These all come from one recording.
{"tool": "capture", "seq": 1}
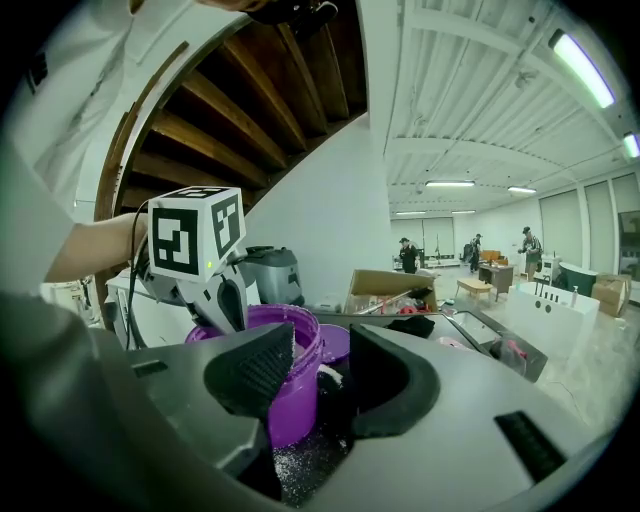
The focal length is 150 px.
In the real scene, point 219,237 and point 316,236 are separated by 139 cm, point to point.
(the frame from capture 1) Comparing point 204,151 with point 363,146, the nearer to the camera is point 204,151.
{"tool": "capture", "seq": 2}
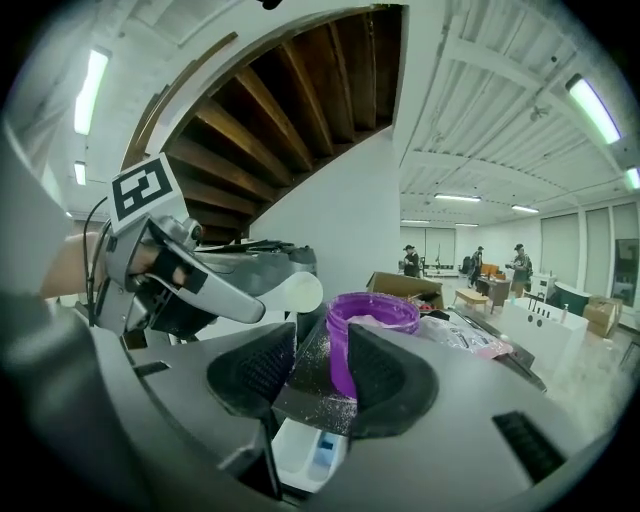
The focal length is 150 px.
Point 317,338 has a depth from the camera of 41 cm.
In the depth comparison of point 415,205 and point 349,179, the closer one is point 349,179.
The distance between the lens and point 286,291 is 16 cm.
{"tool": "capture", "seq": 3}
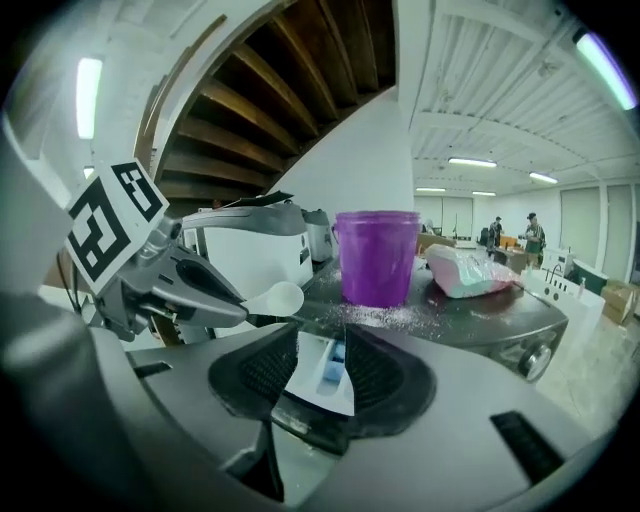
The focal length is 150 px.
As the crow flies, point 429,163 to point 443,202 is 197 cm.
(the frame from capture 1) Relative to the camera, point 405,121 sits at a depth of 139 cm.
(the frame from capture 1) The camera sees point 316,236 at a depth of 151 cm.
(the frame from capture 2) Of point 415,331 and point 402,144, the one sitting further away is point 402,144.
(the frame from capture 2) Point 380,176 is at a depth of 145 cm.
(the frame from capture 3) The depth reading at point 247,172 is 141 cm.
